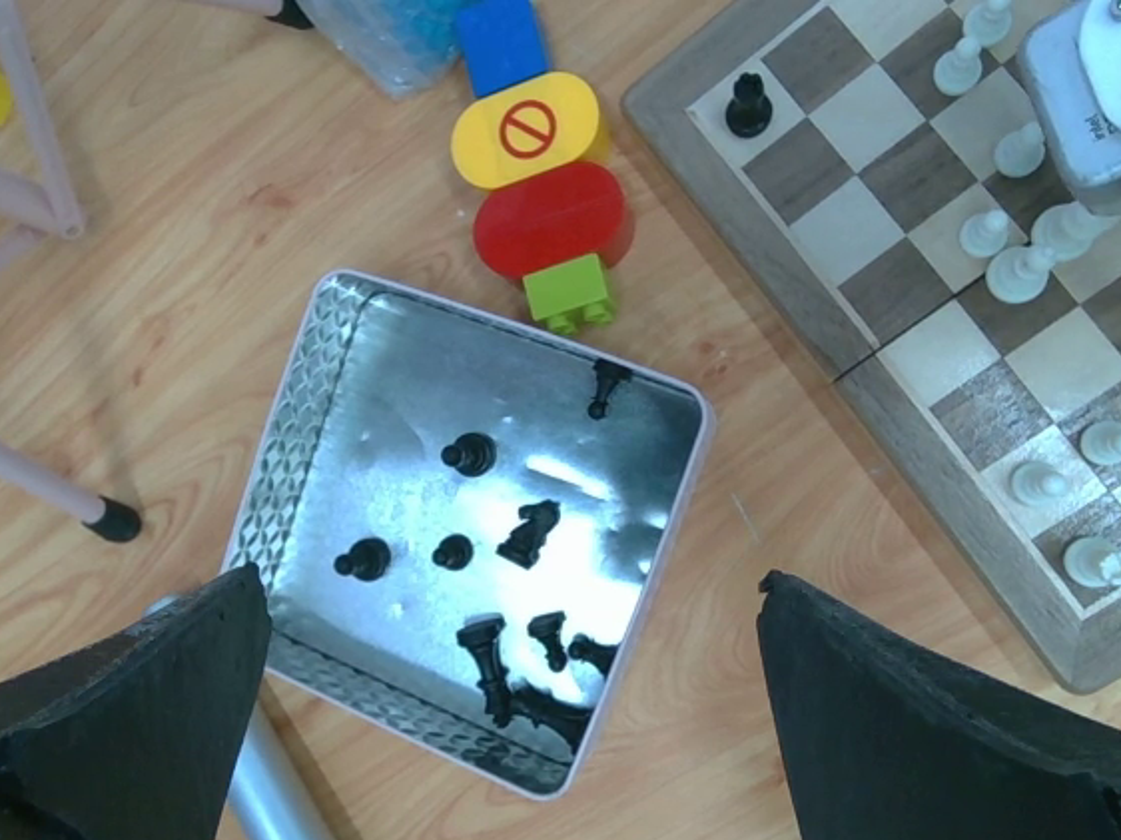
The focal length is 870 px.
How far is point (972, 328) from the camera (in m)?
0.313
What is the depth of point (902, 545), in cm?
34.4
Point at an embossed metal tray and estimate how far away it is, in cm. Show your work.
Location: (419, 370)
Opposite edges: (256, 461), (646, 603)
Size in pixels = √((646 - 256)² + (603 - 461)²) = 415 px
Physical size ≈ 18.0 cm
Distance from the camera = focal length × physical size / size in pixels = 870 × 18.0 / 415 = 37.7 cm
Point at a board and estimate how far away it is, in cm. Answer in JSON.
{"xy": [836, 198], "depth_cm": 32.5}
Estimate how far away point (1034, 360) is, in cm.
30.8
